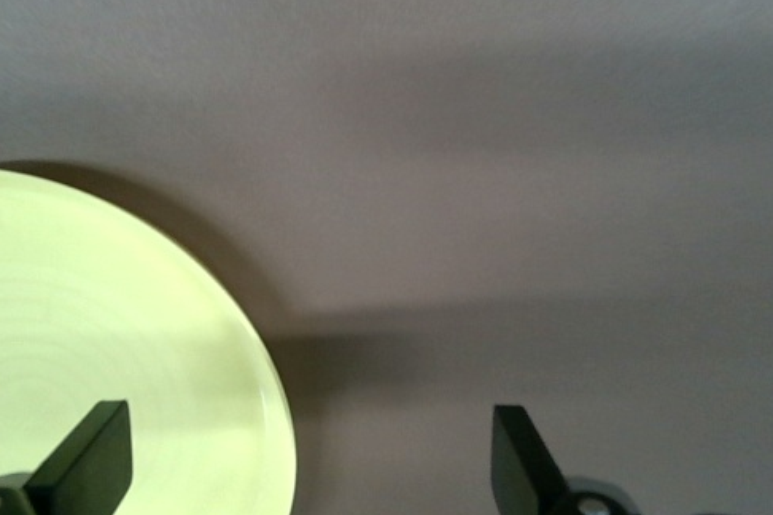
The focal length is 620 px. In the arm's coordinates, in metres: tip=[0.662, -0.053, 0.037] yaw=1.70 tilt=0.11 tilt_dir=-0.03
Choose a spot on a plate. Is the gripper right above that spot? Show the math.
Plate: pixel (23, 337)
Going straight down, the gripper lands at: (325, 356)
Gap right in the image ~ -0.096 m
Gap up in the image ~ 0.008 m
Image right, in the arm's axes = (cos(yaw), sin(yaw)) = (cos(1.70), sin(1.70)) = (-0.129, 0.992)
Image up, in the arm's axes = (-sin(yaw), cos(yaw)) = (-0.992, -0.129)
Move = gap right * image right + gap up * image up = -0.096 * (-0.129, 0.992) + 0.008 * (-0.992, -0.129) = (0.004, -0.096) m
New position = tip + move = (0.662, -0.053) + (0.004, -0.096) = (0.666, -0.149) m
Distance to move = sqrt(0.004**2 + (-0.096)**2) = 0.096 m
Lined up (within 0.02 m)? 0.096 >= 0.02, so no
